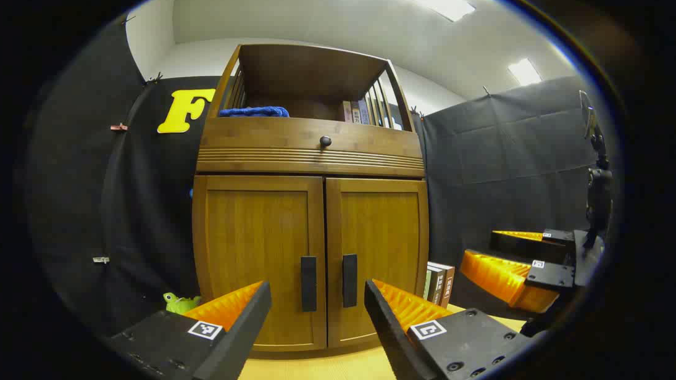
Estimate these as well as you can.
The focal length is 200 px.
At what distance from the camera does point [263, 249] appear? Roughly is fine. -> 355 mm.
Need to know the nearer one: point [340, 100] or point [285, 165]. -> Point [285, 165].
What depth does the camera see the brown bamboo double-door shoe cabinet seen at [310, 238] at? Roughly is fine. -> 385 mm.
Tell me how far into the scene point [407, 298] sits, measured from the camera. Roughly is fine. -> 108 mm.
Estimate the distance from the camera to point [189, 98]. Roughly is fine. -> 738 mm.
Point [355, 139] is how far from the camera? Roughly is fine. -> 467 mm.
Quick one: depth of point [275, 320]? Roughly is fine. -> 330 mm.
how far away is point [340, 100] from the brown bamboo double-door shoe cabinet seen at [310, 238]
Roughly is fine. -> 821 mm.
